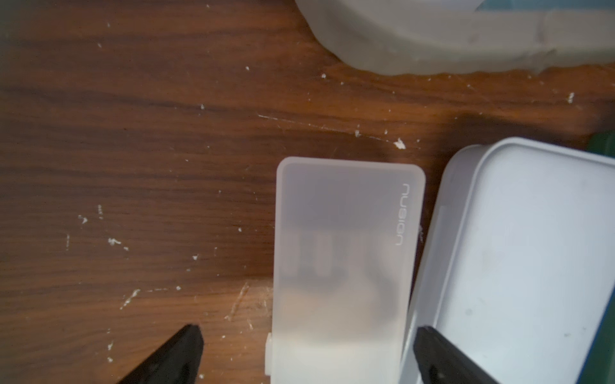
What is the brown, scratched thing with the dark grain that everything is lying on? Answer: It is a wooden or wood-effect surface, probably a tabletop.
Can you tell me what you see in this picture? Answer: I see a scuffed brown wood-grain surface with a pale, translucent rectangular object on it, other whitish objects at the top and right, and two dark gripper tips at the bottom edge.
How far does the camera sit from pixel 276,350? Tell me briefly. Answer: Around 10.7 centimeters.
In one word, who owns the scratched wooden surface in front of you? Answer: Unknown
